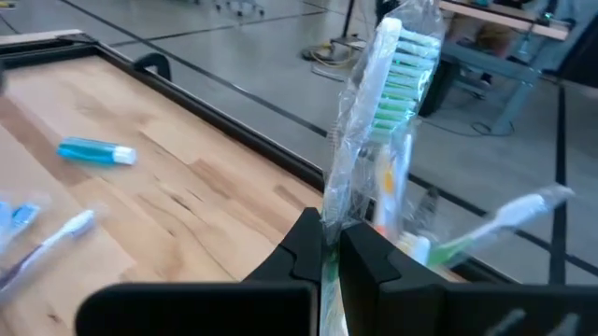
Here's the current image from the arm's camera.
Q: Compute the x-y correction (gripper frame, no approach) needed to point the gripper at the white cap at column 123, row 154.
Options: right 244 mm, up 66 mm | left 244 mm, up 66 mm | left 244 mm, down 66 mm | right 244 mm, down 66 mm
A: left 244 mm, down 66 mm
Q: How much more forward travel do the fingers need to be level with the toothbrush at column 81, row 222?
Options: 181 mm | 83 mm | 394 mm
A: 181 mm
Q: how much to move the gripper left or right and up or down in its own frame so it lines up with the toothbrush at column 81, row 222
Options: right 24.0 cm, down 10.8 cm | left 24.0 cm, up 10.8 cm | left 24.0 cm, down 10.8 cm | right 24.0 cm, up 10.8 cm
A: left 24.0 cm, down 10.8 cm
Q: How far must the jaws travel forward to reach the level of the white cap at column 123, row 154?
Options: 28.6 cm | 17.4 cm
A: 28.6 cm
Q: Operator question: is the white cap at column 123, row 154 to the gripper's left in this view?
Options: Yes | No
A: Yes
